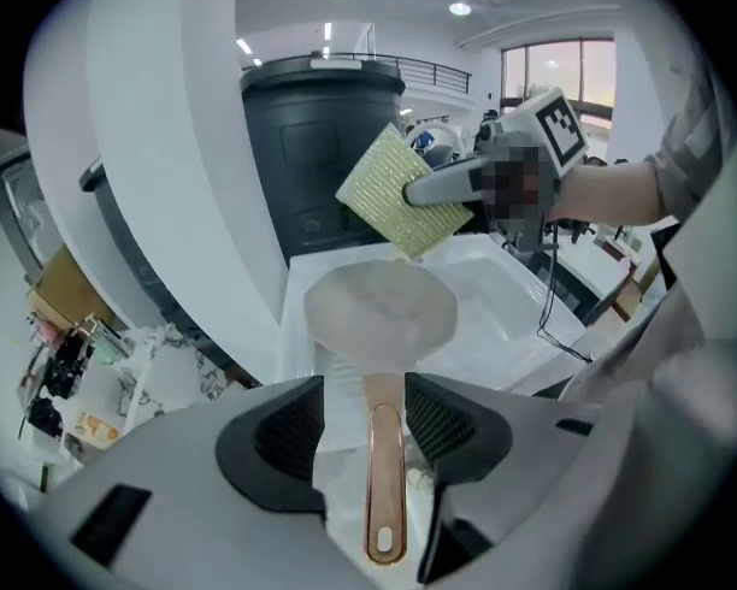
Find the distance between the dark bin at pixel [318, 152] and the camera.
A. 43 centimeters B. 23 centimeters
A
What is the depth value of the pan at pixel [379, 310]?
A. 20 centimeters B. 45 centimeters C. 13 centimeters D. 30 centimeters
B
How distant is the dark bin at pixel [318, 152] from the spot at pixel [234, 275]?
A. 170 centimeters B. 83 centimeters C. 41 centimeters
C
Which one is less deep in the scene, the spot at pixel [234, 275] or the spot at pixel [277, 152]?
A. the spot at pixel [234, 275] B. the spot at pixel [277, 152]
A
Along the viewing direction, how far away is the spot at pixel [455, 246]?
A. 56 centimeters B. 37 centimeters
A
Distance of the spot at pixel [293, 336] from the lens?
A. 34 centimeters B. 70 centimeters C. 144 centimeters
A
